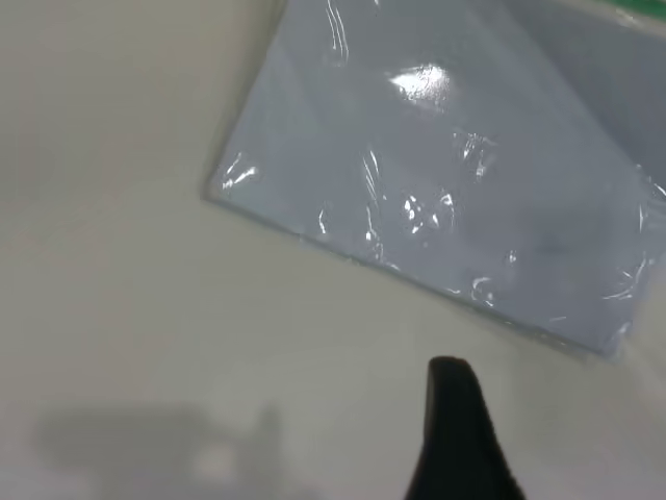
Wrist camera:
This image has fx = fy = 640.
<question>So how far away from us is the spot at pixel column 472, row 119 in this picture? [cm] Just the number.</question>
<answer>50.8</answer>
<question>distance from camera to the spot at pixel column 53, row 100? [cm] Just the number.</question>
<answer>42.8</answer>
<question>Tell me the distance from the camera to the spot at pixel column 216, row 115. [cm] Just the number.</question>
<answer>45.5</answer>
<question>Is the spot at pixel column 293, row 209 farther from the camera than the spot at pixel column 513, row 19, or is it the other way around?</question>
<answer>spot at pixel column 513, row 19</answer>
<question>Please report the distance between the lens and the spot at pixel column 479, row 321. [cm] Just the number.</question>
<answer>46.8</answer>
